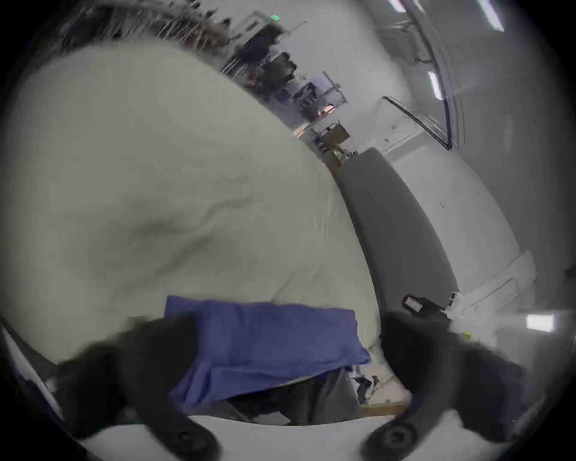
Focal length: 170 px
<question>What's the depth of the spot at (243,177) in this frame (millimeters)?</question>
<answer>456 mm or so.</answer>
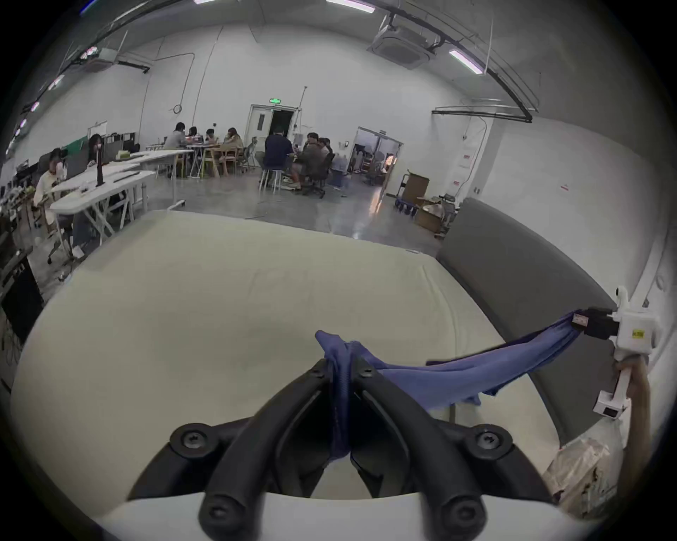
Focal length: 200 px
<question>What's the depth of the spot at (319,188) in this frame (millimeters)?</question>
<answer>4115 mm or so.</answer>
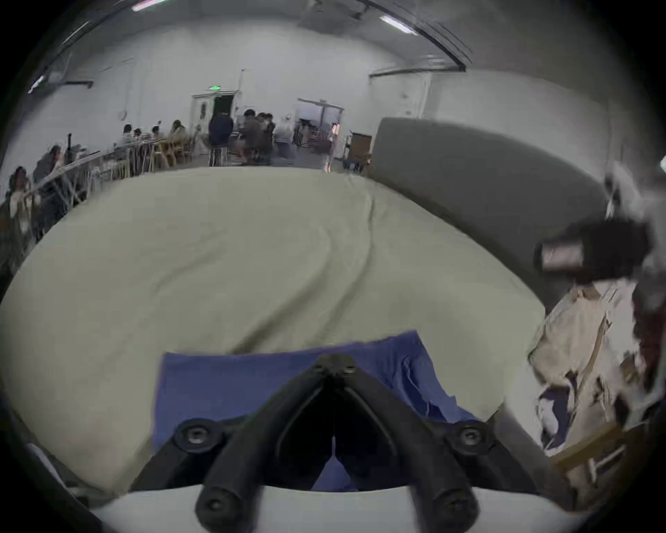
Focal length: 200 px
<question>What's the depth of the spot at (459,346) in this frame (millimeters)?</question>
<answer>254 mm or so.</answer>
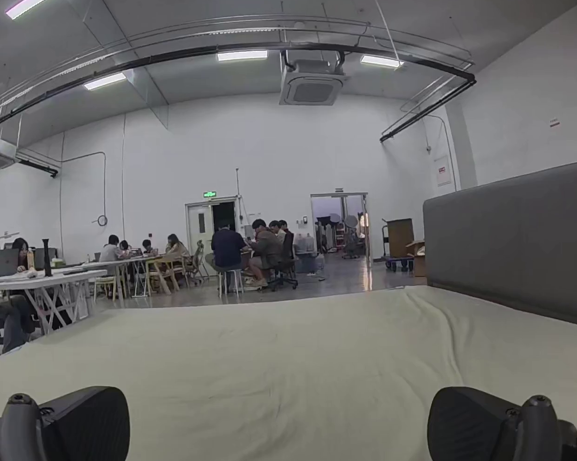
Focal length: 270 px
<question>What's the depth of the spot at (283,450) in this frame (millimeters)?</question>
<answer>312 mm or so.</answer>
